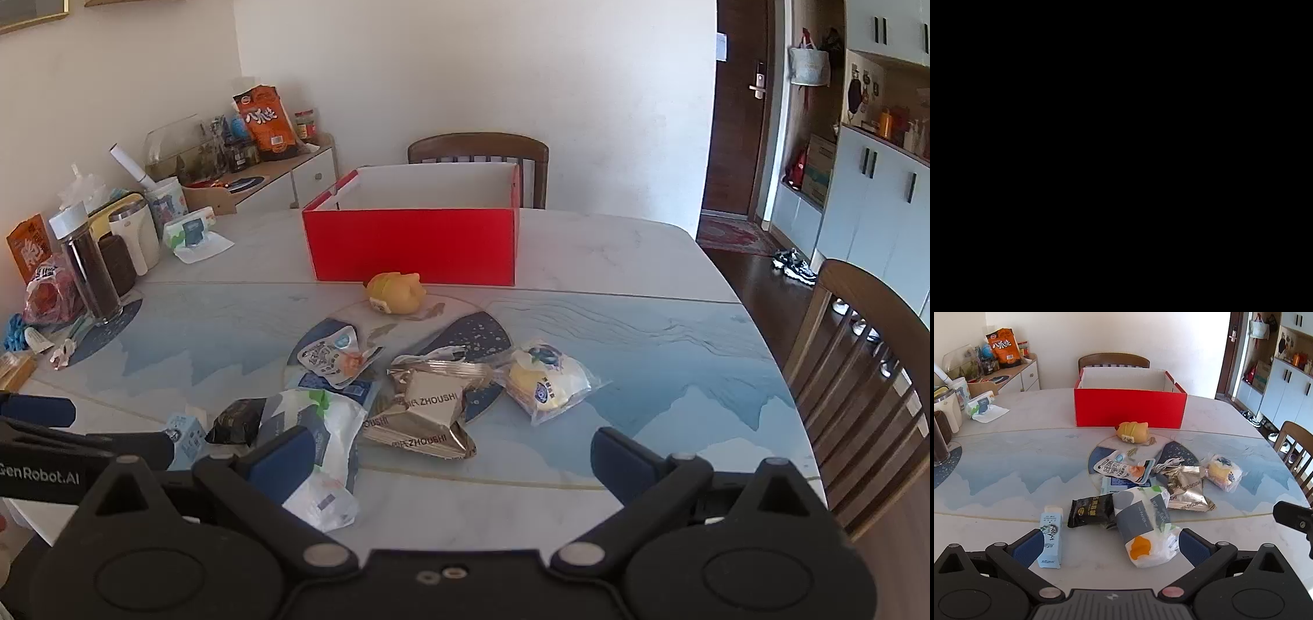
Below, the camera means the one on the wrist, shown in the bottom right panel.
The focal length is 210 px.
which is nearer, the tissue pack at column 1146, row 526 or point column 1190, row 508 the tissue pack at column 1146, row 526
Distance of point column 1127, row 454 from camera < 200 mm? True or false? false
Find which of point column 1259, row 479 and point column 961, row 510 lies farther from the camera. point column 1259, row 479
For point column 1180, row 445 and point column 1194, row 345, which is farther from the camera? point column 1194, row 345
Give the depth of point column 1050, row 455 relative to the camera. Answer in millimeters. 441 mm
